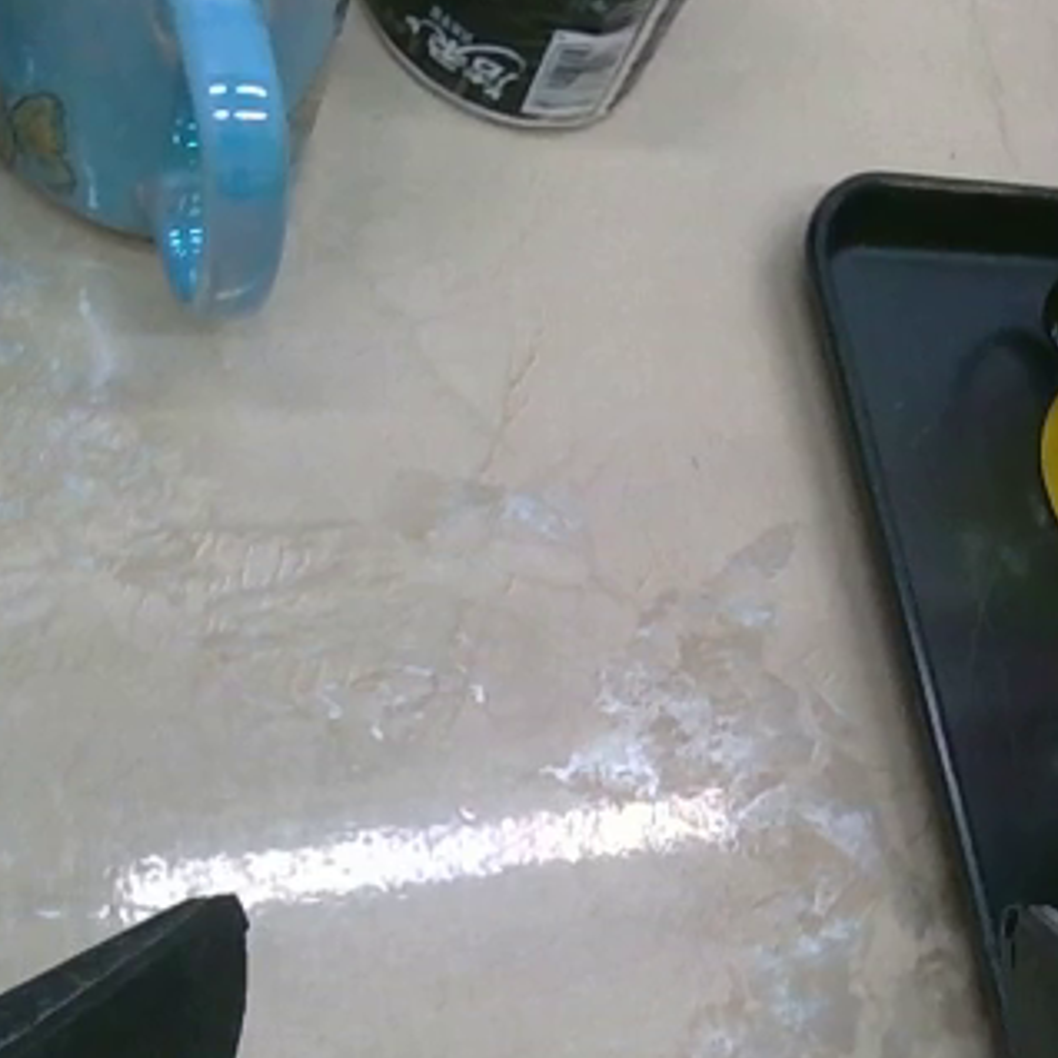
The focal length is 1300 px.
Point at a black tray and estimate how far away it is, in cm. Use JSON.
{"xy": [929, 271], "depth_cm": 47.0}
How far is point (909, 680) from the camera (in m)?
0.423
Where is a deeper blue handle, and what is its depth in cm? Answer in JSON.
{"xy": [227, 164], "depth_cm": 26.6}
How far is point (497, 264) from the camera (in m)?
0.394
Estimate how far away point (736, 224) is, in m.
0.438
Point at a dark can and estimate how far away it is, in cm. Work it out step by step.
Location: (530, 14)
Endpoints: (370, 16), (673, 16)
Apparent size = 673 - 370 = 303 px
True size ~ 9.1 cm
Depth = focal length * true size / apparent size = 1300 * 9.1 / 303 = 39.0 cm
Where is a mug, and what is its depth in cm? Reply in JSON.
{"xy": [154, 41], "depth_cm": 27.4}
